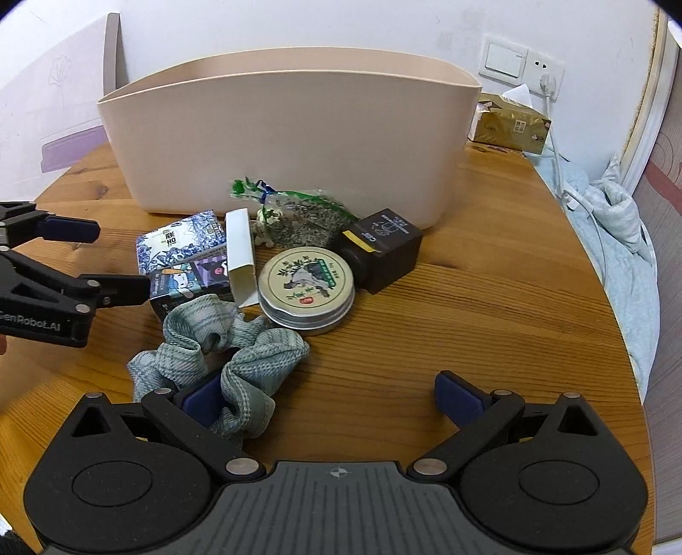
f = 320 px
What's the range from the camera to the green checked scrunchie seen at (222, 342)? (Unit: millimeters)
128 millimeters.
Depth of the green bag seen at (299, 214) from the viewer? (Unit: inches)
7.1 inches.
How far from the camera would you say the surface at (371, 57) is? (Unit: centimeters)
27.5 centimeters.
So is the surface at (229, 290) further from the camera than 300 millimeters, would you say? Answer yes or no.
No.
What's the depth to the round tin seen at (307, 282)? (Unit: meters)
0.173 meters.
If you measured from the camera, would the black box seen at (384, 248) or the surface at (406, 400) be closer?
The surface at (406, 400).
